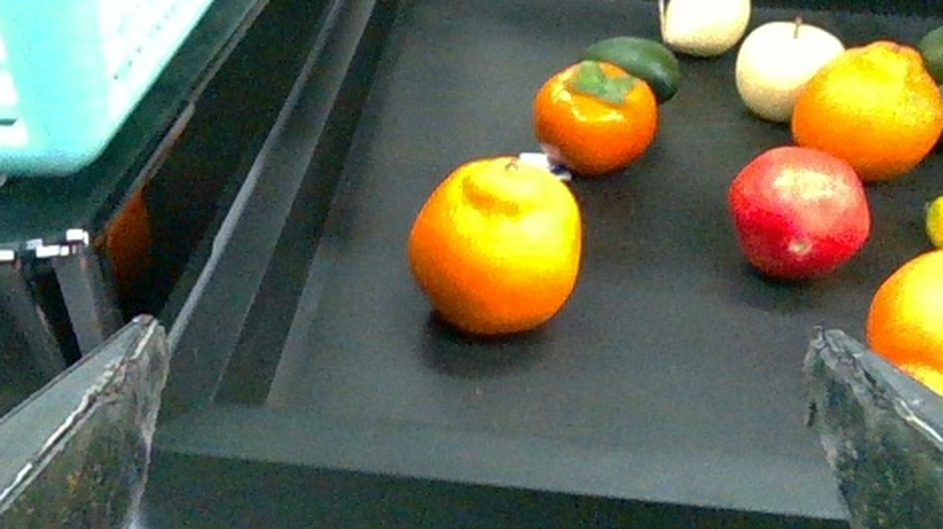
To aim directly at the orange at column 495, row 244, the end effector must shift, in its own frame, down.
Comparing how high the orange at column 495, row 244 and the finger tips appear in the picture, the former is higher.
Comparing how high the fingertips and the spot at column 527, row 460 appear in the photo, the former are higher.
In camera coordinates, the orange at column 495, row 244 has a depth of 42.8 cm.
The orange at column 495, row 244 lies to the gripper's right.
